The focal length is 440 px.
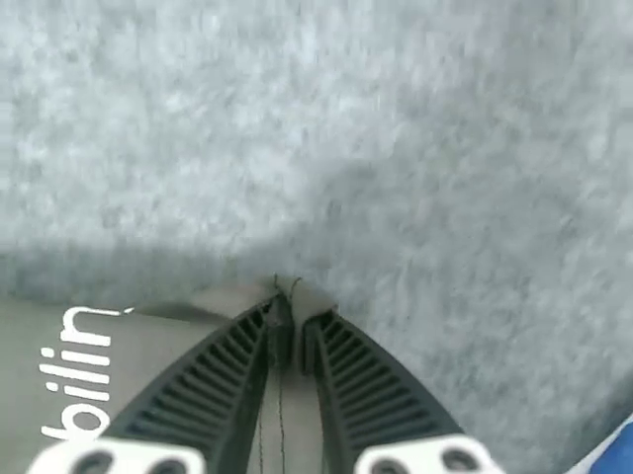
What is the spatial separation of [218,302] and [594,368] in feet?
0.45

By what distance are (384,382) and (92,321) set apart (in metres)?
0.09

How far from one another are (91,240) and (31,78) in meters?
0.05

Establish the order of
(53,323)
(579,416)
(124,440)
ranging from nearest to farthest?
(124,440), (53,323), (579,416)

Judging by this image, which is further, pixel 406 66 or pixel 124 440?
pixel 406 66

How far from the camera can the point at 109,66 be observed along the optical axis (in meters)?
0.14

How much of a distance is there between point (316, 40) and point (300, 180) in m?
0.04

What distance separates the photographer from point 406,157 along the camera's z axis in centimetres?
14.6

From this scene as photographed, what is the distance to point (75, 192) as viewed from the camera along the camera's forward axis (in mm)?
140

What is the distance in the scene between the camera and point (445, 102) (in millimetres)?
145

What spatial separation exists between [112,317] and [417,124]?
0.11 meters

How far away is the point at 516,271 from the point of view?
15.4 centimetres

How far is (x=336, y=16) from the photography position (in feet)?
0.45

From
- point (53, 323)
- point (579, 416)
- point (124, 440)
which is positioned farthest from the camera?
point (579, 416)

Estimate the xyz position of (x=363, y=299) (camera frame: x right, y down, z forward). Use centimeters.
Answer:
(1.3, 2.1, 15.1)

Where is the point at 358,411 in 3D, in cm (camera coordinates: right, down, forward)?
(0.6, 3.4, 8.9)

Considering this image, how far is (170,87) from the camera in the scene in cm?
13.8

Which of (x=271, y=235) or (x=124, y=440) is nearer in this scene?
(x=124, y=440)

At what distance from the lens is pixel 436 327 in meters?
0.15

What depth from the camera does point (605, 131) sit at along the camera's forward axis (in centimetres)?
15.0

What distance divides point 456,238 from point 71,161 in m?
0.13

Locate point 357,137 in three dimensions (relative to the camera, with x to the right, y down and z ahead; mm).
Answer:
(10, -32, 144)

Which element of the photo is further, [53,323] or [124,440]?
[53,323]
